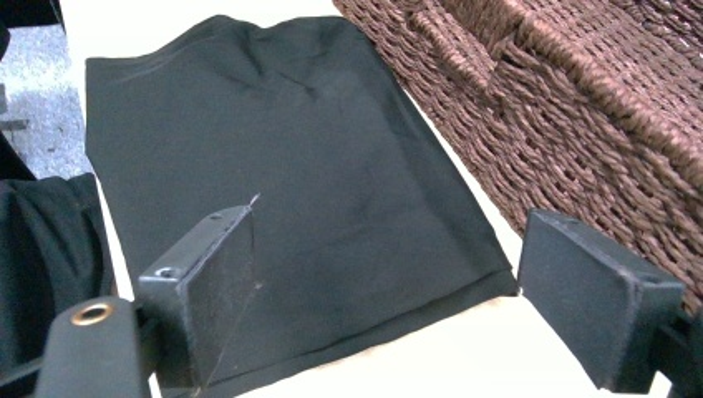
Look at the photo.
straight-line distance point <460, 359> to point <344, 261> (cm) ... 8.6
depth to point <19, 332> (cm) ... 23.6
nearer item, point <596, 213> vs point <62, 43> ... point <596, 213>
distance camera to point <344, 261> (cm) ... 20.2
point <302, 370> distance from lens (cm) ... 18.6
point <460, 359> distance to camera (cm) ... 20.2
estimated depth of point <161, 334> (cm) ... 6.5
